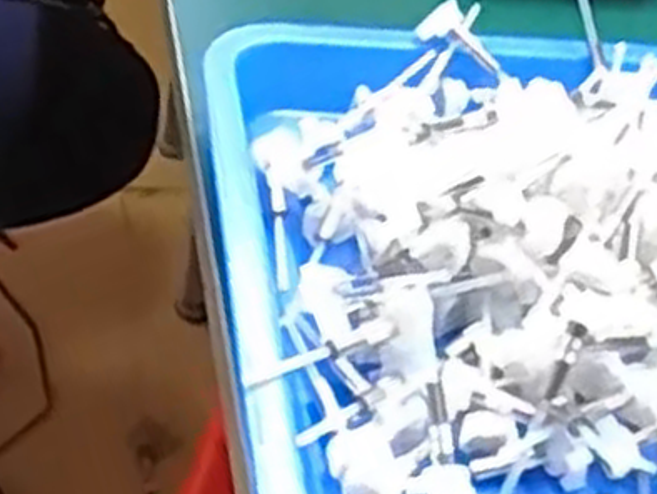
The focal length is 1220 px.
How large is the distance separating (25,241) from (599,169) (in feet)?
3.324

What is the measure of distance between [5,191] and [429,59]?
56.9cm

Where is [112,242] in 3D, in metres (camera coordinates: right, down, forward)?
(-0.242, -0.005, 1.366)

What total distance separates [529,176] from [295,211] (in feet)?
0.294

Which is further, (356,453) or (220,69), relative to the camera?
(220,69)

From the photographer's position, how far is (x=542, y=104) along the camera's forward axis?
0.431m

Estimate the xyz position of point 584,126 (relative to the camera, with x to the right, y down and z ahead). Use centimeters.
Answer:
(8.7, -4.1, 42.1)

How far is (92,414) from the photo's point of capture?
4.279 ft

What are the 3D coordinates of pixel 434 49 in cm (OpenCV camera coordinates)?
(4.4, -8.2, 50.6)

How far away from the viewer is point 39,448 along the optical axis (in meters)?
1.269

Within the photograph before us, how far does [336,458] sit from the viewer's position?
1.194 feet

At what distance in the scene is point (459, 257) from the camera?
0.400 m

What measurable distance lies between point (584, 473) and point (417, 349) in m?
0.061

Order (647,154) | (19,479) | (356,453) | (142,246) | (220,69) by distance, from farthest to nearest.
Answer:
1. (142,246)
2. (19,479)
3. (220,69)
4. (647,154)
5. (356,453)

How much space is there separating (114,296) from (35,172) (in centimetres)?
39.7

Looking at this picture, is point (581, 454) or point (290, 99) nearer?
point (581, 454)

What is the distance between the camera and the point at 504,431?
14.71 inches

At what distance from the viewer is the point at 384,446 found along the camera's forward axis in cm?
36.8

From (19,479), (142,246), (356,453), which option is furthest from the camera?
(142,246)

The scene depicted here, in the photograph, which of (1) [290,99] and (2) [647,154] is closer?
(2) [647,154]

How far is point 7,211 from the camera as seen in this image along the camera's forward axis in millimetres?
1004

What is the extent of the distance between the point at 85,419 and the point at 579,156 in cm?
97.1

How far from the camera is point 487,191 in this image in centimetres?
40.4
